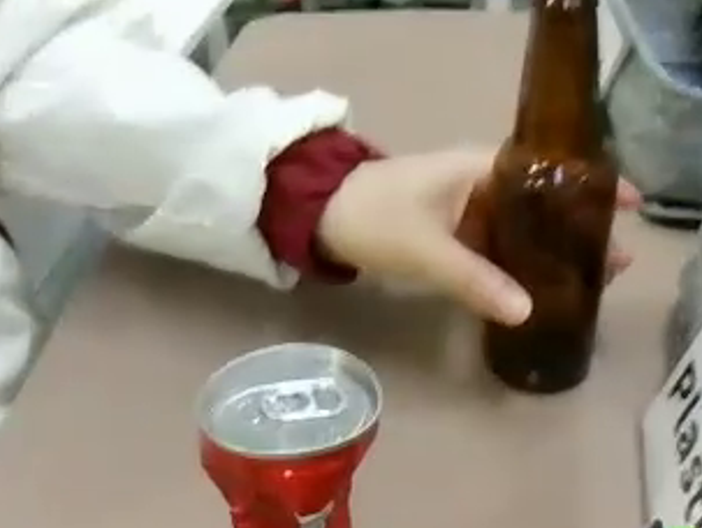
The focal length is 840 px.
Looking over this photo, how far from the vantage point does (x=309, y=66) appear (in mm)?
717

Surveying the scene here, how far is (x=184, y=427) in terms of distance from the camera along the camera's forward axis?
39.0 centimetres

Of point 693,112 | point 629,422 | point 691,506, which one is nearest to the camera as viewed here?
point 691,506

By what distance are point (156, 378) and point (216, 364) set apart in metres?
0.032

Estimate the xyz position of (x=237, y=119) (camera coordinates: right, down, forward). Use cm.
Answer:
(-5.5, -7.2, 40.6)

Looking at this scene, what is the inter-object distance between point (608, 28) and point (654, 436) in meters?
0.344

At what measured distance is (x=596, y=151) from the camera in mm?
332

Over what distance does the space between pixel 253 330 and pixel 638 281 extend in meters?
0.216

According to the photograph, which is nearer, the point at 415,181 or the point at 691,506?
the point at 691,506

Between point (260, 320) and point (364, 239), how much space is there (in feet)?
0.328

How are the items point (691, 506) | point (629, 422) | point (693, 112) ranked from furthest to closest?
point (693, 112)
point (629, 422)
point (691, 506)

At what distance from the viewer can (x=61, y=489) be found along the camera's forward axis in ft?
1.184

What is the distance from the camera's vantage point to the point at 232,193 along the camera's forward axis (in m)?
0.398

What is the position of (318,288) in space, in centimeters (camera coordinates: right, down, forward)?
(-1.8, 1.3, 47.0)

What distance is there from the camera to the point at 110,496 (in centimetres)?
35.6

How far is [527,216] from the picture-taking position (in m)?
0.342

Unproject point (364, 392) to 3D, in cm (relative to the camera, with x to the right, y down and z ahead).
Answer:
(0.4, 3.6, 23.4)

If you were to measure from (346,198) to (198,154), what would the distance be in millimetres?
77

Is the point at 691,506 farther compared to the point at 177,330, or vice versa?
the point at 177,330

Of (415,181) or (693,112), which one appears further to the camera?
(693,112)

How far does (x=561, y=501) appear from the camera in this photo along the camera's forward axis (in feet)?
1.123

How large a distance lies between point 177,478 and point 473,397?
0.474 ft

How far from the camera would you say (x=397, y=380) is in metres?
0.407
